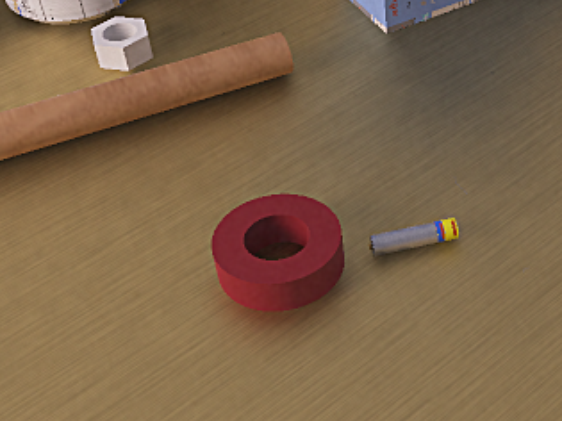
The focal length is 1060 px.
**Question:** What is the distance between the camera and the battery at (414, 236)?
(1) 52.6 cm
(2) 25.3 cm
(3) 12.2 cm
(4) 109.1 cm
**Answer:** (1) 52.6 cm

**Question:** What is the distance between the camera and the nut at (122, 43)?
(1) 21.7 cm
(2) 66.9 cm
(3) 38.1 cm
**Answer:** (2) 66.9 cm

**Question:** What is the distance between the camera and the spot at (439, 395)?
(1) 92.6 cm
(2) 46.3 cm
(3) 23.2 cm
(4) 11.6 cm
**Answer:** (2) 46.3 cm

